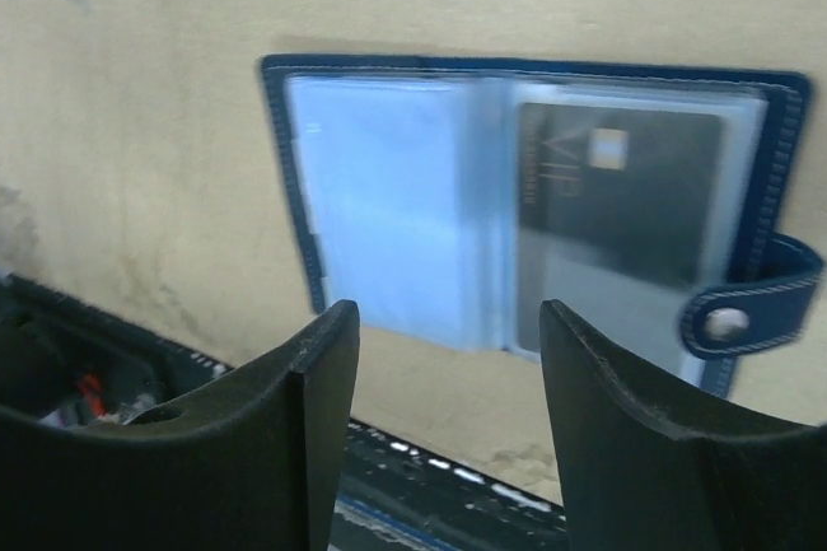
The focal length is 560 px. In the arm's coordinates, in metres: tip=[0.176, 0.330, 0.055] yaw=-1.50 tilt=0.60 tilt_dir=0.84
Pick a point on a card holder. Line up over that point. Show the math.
Card holder: pixel (509, 182)
Spot straight below the gripper: (497, 254)
Offset right in the picture ≈ 0.003 m
Offset up in the picture ≈ 0.026 m
Picture right, in the arm's axes = (cos(yaw), sin(yaw)) = (cos(-1.50), sin(-1.50)) = (0.071, -0.997)
Picture up, in the arm's axes = (-sin(yaw), cos(yaw)) = (0.997, 0.071)
Move = offset right × picture right + offset up × picture up = 0.003 × (0.071, -0.997) + 0.026 × (0.997, 0.071) = (0.026, -0.001) m
New position = tip + move = (0.176, 0.330) + (0.026, -0.001) = (0.202, 0.329) m
Distance to move = √(0.026² + (-0.001)²) = 0.026 m
Already lined up (within 0.02 m)? 0.026 ≥ 0.02, so no
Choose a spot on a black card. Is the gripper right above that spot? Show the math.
Black card: pixel (617, 163)
Spot straight below the gripper: (497, 254)
Offset right in the picture ≈ 0.034 m
Offset up in the picture ≈ 0.036 m
Picture right, in the arm's axes = (cos(yaw), sin(yaw)) = (cos(-1.50), sin(-1.50)) = (0.071, -0.997)
Picture up, in the arm's axes = (-sin(yaw), cos(yaw)) = (0.997, 0.071)
Move = offset right × picture right + offset up × picture up = 0.034 × (0.071, -0.997) + 0.036 × (0.997, 0.071) = (0.038, -0.031) m
New position = tip + move = (0.176, 0.330) + (0.038, -0.031) = (0.214, 0.299) m
Distance to move = √(0.038² + (-0.031)²) = 0.049 m
Lined up (within 0.02 m)? 0.049 ≥ 0.02, so no
